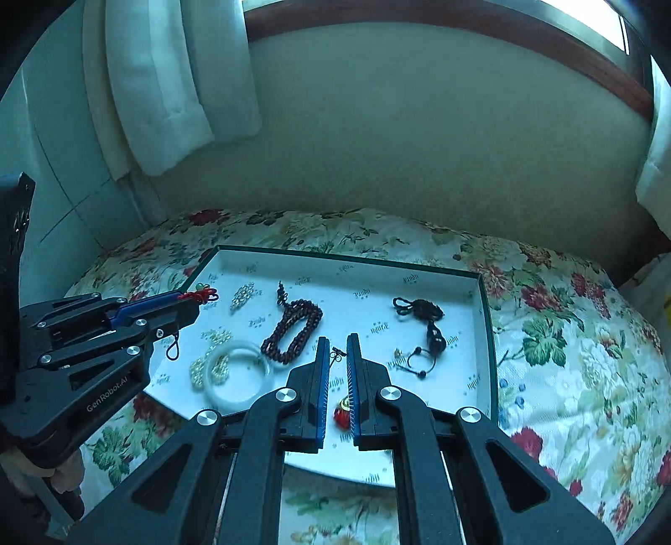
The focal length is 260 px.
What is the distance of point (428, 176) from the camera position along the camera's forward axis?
1.378ft

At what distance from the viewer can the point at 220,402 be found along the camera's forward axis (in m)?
0.197

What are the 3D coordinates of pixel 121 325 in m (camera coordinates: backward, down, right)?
(-0.107, 0.026, -0.125)

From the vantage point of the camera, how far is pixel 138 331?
9.9 centimetres

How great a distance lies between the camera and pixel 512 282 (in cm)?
30.4

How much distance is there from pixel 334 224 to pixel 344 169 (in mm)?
135

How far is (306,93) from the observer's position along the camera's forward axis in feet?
1.187

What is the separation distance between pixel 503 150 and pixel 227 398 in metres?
0.530

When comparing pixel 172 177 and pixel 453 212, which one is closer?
pixel 453 212

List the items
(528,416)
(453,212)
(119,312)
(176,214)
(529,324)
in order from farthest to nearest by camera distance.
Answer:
1. (176,214)
2. (453,212)
3. (529,324)
4. (528,416)
5. (119,312)

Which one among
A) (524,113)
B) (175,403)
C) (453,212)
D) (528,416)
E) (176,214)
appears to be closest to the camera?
(528,416)

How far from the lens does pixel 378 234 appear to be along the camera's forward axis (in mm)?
368

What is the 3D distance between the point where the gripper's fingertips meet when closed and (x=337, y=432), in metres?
0.099

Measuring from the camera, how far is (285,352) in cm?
22.9

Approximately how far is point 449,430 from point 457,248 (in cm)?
33.9

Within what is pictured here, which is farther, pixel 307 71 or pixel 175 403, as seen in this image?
pixel 307 71

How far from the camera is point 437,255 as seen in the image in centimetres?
33.8

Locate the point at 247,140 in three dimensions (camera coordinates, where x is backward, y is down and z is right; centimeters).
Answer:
(-44.3, -28.5, -18.6)

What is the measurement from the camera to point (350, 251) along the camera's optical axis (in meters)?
0.345

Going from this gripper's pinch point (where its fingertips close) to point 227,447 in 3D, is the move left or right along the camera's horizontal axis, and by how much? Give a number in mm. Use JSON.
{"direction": "left", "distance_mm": 34}

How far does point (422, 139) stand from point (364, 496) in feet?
1.583

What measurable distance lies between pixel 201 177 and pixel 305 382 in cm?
61.6

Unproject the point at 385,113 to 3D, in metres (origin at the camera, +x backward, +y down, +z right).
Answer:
(-0.360, -0.280, 0.078)

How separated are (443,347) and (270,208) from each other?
1.525 feet

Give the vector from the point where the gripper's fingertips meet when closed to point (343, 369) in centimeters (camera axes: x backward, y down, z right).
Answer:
(-9.3, 4.4, 0.3)

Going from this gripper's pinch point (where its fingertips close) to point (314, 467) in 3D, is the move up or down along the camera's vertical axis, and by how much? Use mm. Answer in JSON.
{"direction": "down", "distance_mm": 108}
